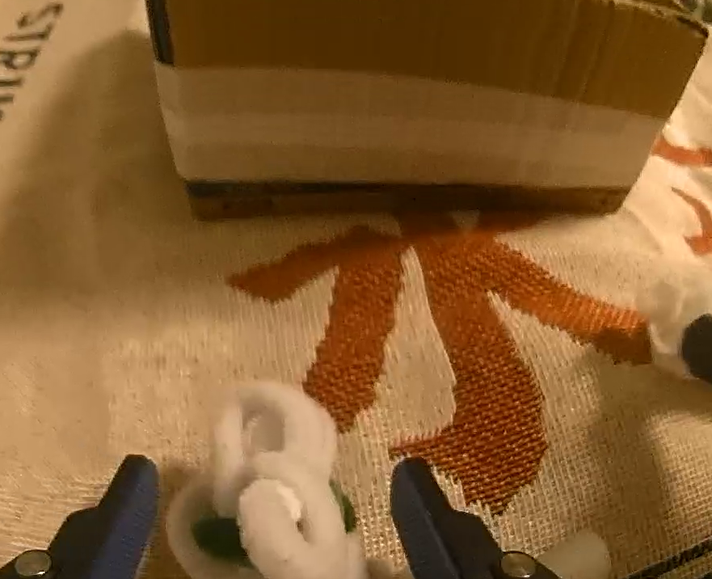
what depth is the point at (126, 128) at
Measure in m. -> Approx. 0.22 m.
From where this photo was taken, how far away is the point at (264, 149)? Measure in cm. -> Approx. 17 cm.
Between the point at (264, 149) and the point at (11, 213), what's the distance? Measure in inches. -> Approx. 5 in.
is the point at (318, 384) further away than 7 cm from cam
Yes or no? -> Yes.
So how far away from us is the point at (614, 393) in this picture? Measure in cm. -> Approx. 14 cm.
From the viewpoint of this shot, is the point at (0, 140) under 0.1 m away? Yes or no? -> No.
